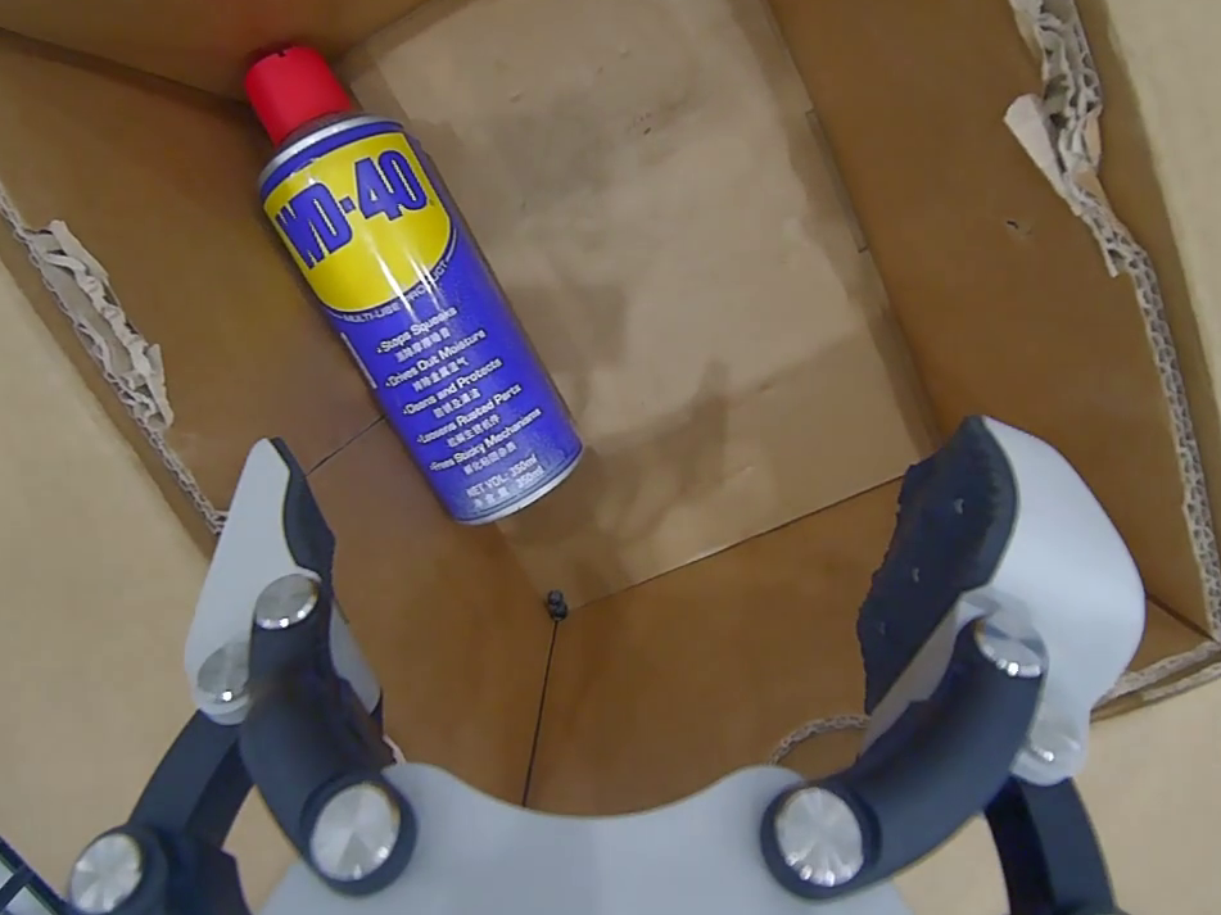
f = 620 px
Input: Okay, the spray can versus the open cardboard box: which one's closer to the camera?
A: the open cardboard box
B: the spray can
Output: A: the open cardboard box
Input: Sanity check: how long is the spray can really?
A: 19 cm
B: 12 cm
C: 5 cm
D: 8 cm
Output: A: 19 cm
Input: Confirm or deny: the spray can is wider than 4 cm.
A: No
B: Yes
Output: B: Yes
